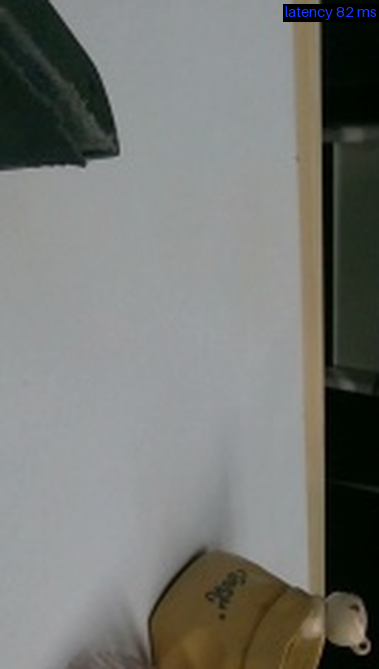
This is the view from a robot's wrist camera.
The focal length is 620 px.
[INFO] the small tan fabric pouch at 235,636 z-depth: 30.3 cm
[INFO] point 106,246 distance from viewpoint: 25.1 cm
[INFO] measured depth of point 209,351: 34.0 cm
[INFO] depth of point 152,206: 27.5 cm
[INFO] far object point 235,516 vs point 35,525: Point 235,516
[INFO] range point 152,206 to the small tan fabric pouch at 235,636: 21.5 cm
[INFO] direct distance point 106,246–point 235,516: 23.3 cm
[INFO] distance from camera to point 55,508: 24.3 cm
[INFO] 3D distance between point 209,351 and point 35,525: 14.4 cm
